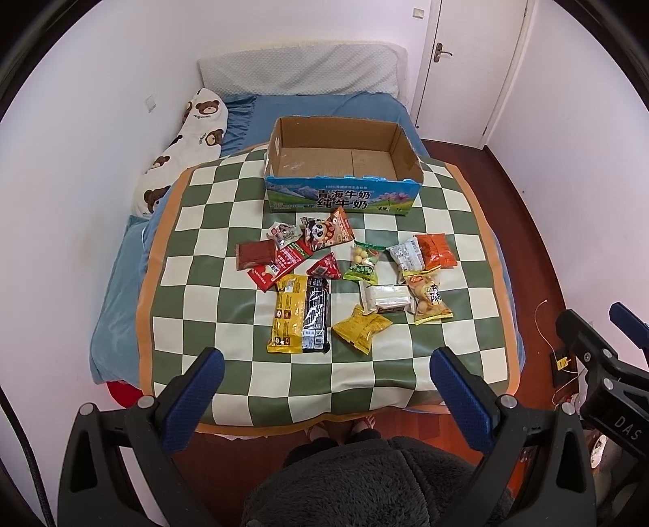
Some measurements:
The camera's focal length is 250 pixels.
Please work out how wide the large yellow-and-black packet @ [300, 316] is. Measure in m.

0.107 m

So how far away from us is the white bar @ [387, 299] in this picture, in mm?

486 mm

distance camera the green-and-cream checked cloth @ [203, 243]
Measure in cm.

51.1 cm

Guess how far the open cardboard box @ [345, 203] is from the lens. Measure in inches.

21.1 in

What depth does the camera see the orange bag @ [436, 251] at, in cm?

51.8 cm

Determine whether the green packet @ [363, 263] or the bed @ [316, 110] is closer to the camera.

the green packet

